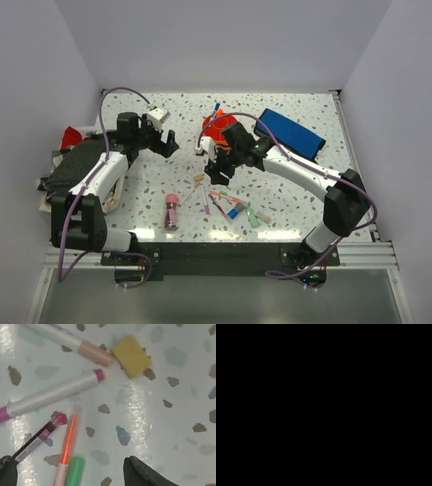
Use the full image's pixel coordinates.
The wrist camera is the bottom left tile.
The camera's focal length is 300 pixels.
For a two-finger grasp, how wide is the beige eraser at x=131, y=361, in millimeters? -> About 23mm.
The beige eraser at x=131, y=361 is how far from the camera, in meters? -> About 0.258m.
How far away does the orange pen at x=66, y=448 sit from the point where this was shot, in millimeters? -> About 275mm.
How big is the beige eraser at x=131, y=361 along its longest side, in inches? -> About 1.3in.
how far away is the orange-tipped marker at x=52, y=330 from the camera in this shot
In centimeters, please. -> About 26.6cm.
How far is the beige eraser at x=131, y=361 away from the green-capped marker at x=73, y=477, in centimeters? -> About 11.5cm.
